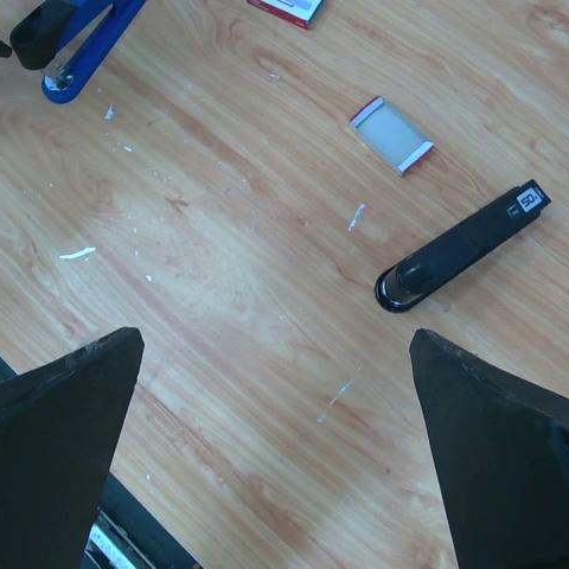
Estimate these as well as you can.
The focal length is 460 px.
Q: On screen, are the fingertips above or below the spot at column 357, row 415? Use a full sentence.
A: In the 2D image, the fingertips are above the spot at column 357, row 415.
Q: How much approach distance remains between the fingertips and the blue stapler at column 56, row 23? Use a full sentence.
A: Counting only the direction the gripper points, the blue stapler at column 56, row 23 is ahead of the jaw tips by 34 cm.
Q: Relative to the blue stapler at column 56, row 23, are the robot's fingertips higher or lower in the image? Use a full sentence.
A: In the image, the robot's fingertips appear lower than the blue stapler at column 56, row 23.
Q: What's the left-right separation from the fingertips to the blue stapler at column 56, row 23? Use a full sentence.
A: The lateral shift required before the jaws line up with the blue stapler at column 56, row 23 is 20 cm to the left.
